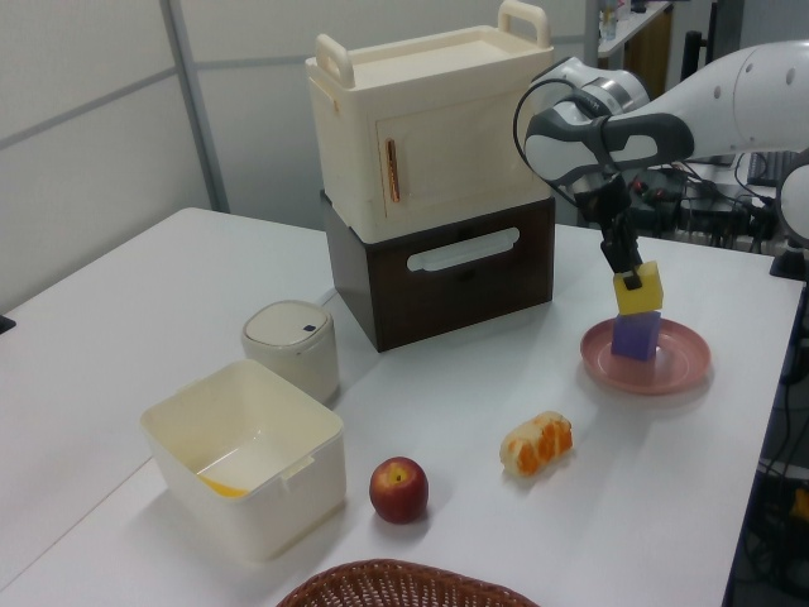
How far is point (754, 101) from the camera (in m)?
0.76
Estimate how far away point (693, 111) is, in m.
0.82
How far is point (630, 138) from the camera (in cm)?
87.5
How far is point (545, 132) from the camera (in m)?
0.98
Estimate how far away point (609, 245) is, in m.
1.13
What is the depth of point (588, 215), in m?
1.15
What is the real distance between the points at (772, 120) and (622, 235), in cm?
41.8
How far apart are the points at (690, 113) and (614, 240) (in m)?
0.32
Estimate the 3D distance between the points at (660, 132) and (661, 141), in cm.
1.0
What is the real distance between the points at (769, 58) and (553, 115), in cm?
28.1
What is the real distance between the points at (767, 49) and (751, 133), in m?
0.08
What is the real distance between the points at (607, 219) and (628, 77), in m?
0.22
